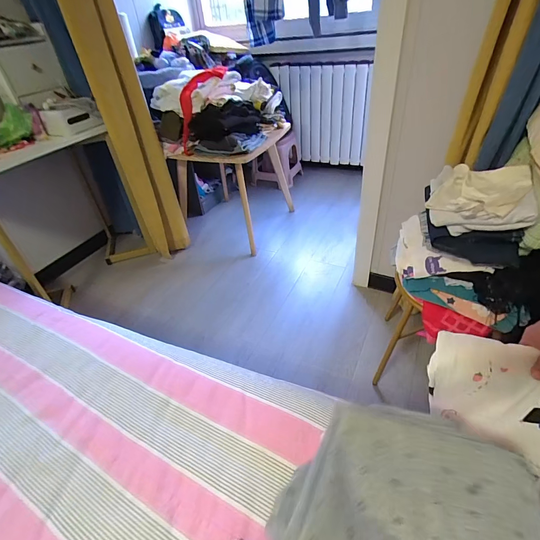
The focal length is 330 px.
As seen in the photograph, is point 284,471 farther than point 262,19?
No

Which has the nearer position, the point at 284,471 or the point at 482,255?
the point at 284,471

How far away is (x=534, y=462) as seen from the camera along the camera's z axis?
19.01 inches

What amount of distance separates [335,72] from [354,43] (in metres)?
0.207

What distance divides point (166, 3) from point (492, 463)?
109.36 inches

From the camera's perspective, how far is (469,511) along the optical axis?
34.5 cm

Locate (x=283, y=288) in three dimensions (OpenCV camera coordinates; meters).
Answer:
(0.065, 0.092, 1.596)

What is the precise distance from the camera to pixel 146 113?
150.9cm

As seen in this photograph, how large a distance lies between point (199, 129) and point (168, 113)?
175mm

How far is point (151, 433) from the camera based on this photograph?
54.9 cm

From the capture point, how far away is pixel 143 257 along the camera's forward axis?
1.869m

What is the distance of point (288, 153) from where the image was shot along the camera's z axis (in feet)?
7.744

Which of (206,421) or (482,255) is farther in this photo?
(482,255)

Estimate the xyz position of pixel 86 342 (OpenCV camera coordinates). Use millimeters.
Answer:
(-415, 163, 736)

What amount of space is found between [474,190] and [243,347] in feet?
3.151

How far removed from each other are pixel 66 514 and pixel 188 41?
7.104 ft

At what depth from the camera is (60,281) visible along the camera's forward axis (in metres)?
1.765

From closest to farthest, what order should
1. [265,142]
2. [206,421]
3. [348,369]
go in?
[206,421] < [348,369] < [265,142]

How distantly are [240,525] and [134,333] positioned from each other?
0.486m

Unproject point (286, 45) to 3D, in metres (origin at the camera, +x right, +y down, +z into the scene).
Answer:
(0.106, -1.457, 2.124)

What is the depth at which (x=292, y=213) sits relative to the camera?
2.188 meters

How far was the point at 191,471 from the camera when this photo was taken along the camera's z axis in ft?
1.629

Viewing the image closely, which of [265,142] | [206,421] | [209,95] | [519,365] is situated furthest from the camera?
[265,142]
